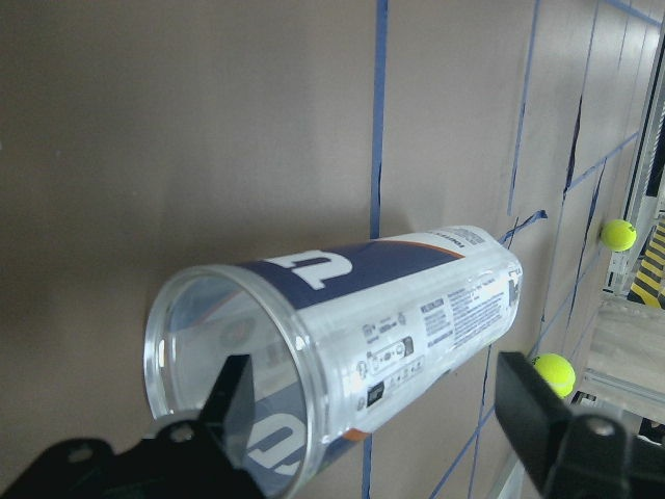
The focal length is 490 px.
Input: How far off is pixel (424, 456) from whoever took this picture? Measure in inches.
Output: Roughly 17.3 inches
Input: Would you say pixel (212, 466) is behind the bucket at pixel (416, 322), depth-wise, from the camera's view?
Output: No
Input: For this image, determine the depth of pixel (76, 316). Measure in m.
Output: Roughly 0.148 metres
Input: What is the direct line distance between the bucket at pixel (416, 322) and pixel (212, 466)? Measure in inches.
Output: Roughly 4.2 inches
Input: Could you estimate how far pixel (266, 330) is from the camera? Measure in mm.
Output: Roughly 216 millimetres
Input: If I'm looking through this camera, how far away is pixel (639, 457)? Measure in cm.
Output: Roughly 9.7 centimetres
